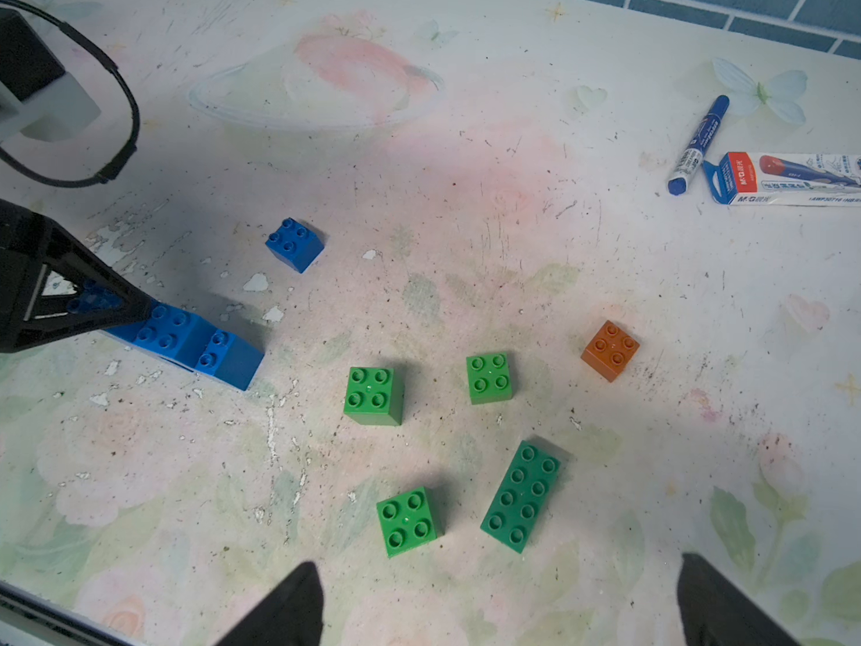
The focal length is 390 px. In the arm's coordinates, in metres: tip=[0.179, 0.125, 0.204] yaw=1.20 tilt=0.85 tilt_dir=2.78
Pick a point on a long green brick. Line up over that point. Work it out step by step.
Long green brick: pixel (520, 498)
Going straight down, the gripper lands at: (495, 538)
Error right in the picture ≈ 0.018 m
Error up in the picture ≈ 0.024 m
Picture right, in the arm's axes = (cos(yaw), sin(yaw)) = (cos(1.20), sin(1.20)) = (0.362, 0.932)
Picture up, in the arm's axes = (-sin(yaw), cos(yaw)) = (-0.932, 0.362)
Move = error right · picture right + error up · picture up = 0.018 · (0.362, 0.932) + 0.024 · (-0.932, 0.362) = (-0.016, 0.025) m
Goal = tip + move = (0.179, 0.125) + (-0.016, 0.025) = (0.163, 0.150) m
Distance to move = √((-0.016)² + 0.025²) = 0.030 m
Lined up already (within 0.02 m)? 0.030 ≥ 0.02, so no
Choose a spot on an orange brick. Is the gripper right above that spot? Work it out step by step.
Orange brick: pixel (611, 349)
Going straight down, the gripper lands at: (495, 538)
Error right in the picture ≈ 0.090 m
Error up in the picture ≈ 0.125 m
Picture right, in the arm's axes = (cos(yaw), sin(yaw)) = (cos(1.20), sin(1.20)) = (0.362, 0.932)
Picture up, in the arm's axes = (-sin(yaw), cos(yaw)) = (-0.932, 0.362)
Move = error right · picture right + error up · picture up = 0.090 · (0.362, 0.932) + 0.125 · (-0.932, 0.362) = (-0.084, 0.129) m
Goal = tip + move = (0.179, 0.125) + (-0.084, 0.129) = (0.095, 0.254) m
Distance to move = √((-0.084)² + 0.129²) = 0.154 m
Lined up (within 0.02 m)? 0.154 ≥ 0.02, so no
